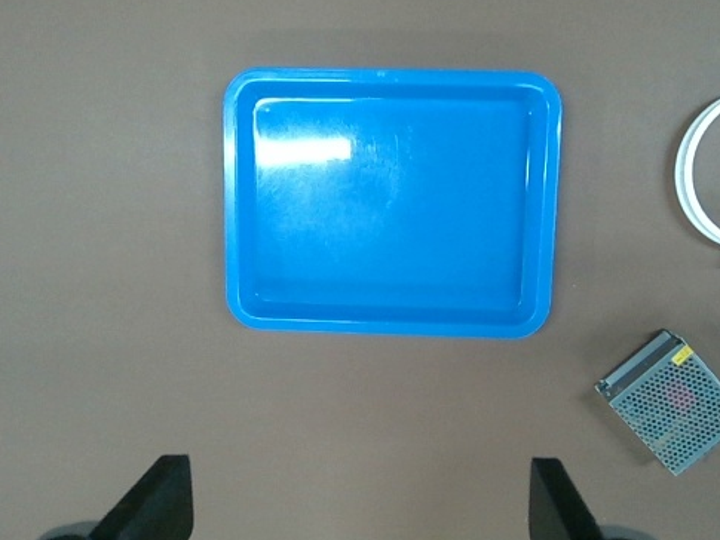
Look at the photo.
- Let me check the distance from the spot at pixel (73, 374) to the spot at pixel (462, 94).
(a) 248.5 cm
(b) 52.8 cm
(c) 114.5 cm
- b
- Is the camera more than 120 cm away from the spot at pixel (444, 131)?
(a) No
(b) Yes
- a
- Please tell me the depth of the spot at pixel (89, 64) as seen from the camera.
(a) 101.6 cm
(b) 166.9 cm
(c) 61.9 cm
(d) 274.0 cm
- c
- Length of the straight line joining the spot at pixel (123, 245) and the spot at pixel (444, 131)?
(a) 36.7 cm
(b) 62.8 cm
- a
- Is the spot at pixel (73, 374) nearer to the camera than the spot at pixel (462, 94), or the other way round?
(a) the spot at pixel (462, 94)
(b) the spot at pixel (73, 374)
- a
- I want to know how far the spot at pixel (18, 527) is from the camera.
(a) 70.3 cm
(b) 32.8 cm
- a
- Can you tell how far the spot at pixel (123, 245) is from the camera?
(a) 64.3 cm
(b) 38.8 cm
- a
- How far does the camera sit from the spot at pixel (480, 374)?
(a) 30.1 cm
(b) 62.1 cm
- b
